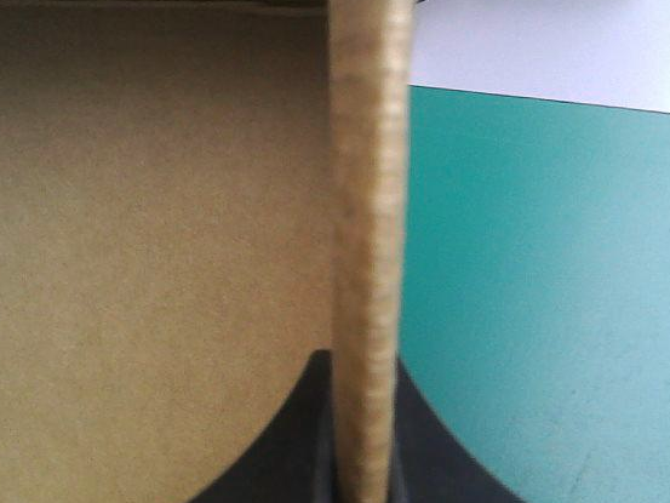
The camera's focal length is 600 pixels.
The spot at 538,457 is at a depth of 14 inches.
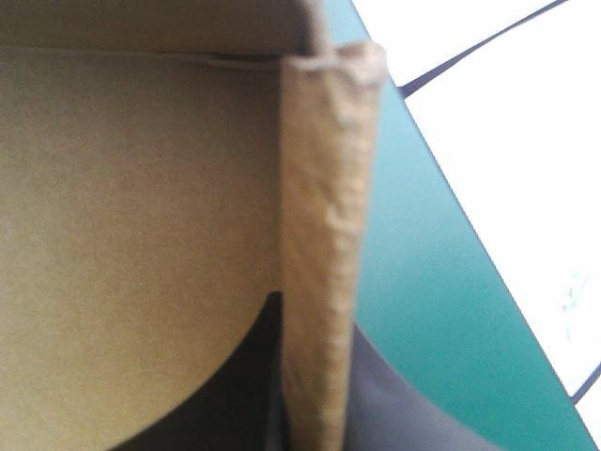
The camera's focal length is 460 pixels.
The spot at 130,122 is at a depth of 6 inches.
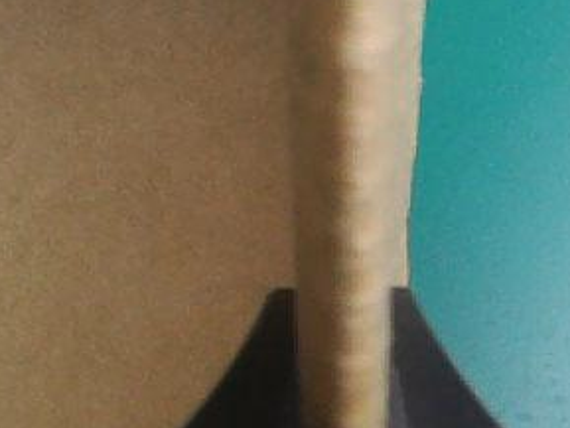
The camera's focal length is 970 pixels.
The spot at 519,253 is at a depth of 17 inches.
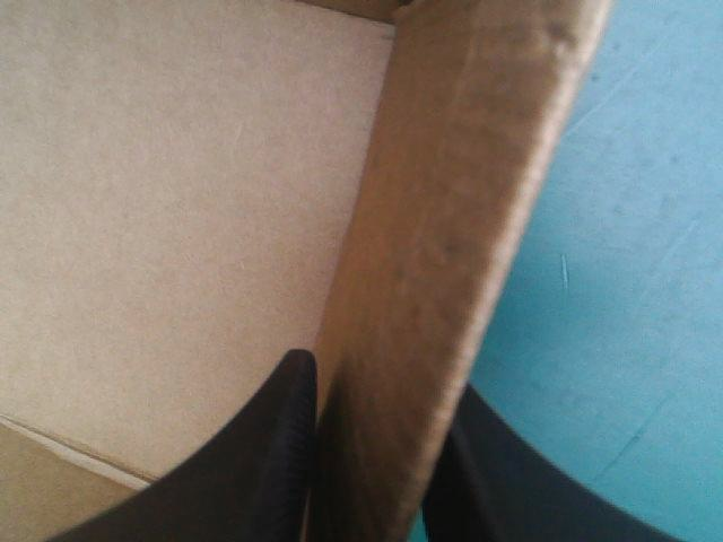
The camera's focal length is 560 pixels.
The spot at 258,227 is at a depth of 7 inches.
